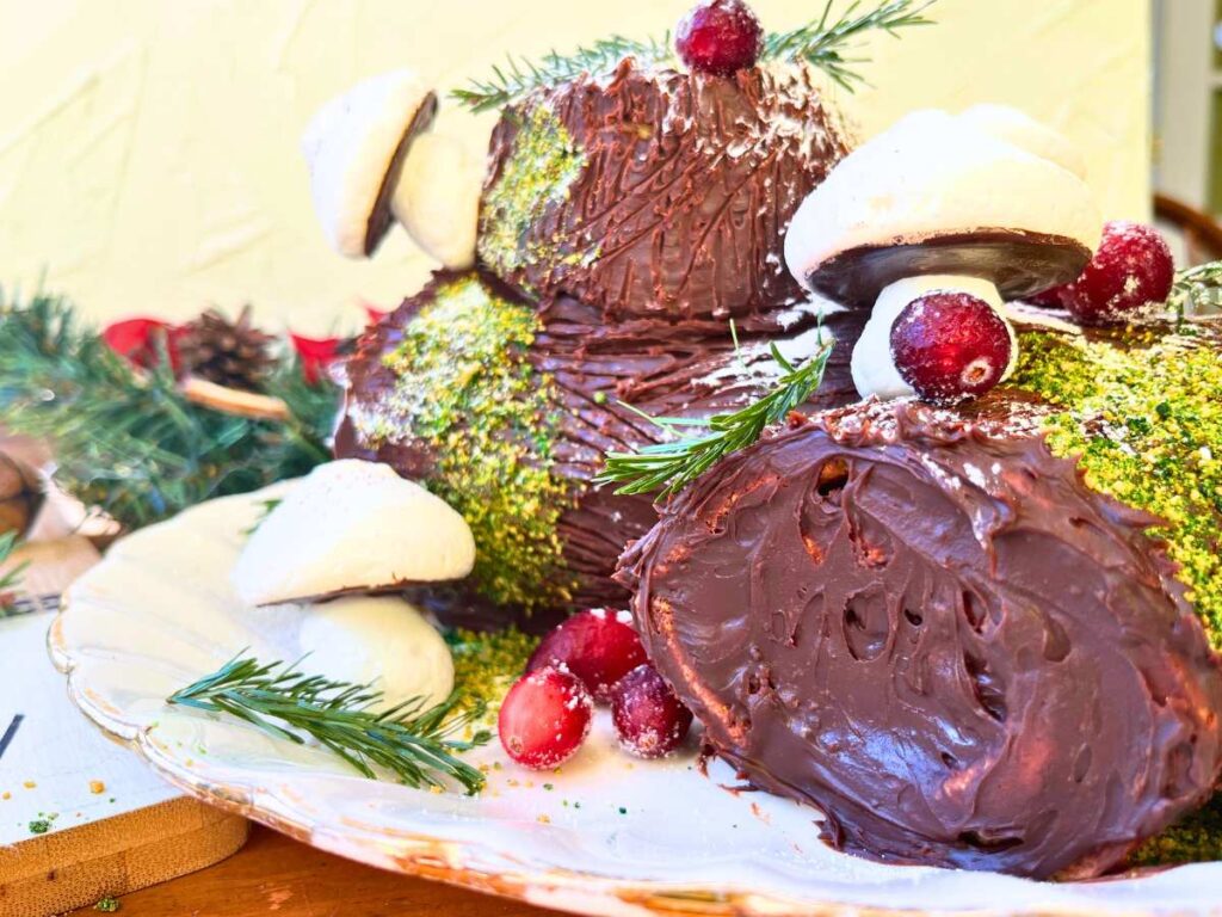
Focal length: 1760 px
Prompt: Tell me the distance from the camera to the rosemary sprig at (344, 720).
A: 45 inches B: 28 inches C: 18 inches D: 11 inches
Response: D

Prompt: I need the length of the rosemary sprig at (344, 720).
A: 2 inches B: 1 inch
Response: A

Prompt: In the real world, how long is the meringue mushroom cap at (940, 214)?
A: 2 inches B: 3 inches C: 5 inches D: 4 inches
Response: A

